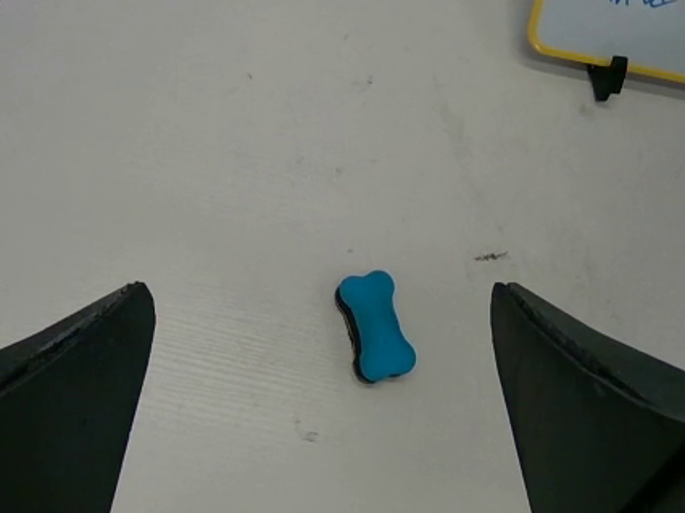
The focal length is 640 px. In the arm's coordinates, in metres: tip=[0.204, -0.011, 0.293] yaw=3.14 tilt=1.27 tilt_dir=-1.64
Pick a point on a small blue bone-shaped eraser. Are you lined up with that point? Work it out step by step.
Small blue bone-shaped eraser: pixel (386, 355)
Where the gripper would land if it went straight down: (248, 411)
Offset right in the picture ≈ 0.085 m
Offset up in the picture ≈ 0.036 m
Picture right, in the arm's axes = (cos(yaw), sin(yaw)) = (cos(3.14), sin(3.14)) = (-1.000, 0.002)
Picture up, in the arm's axes = (-sin(yaw), cos(yaw)) = (-0.002, -1.000)
Move = offset right × picture right + offset up × picture up = 0.085 × (-1.000, 0.002) + 0.036 × (-0.002, -1.000) = (-0.085, -0.036) m
Target = tip + move = (0.204, -0.011) + (-0.085, -0.036) = (0.119, -0.047) m
Length of the move = √((-0.085)² + (-0.036)²) = 0.092 m
Lined up (within 0.02 m)? 0.092 ≥ 0.02, so no
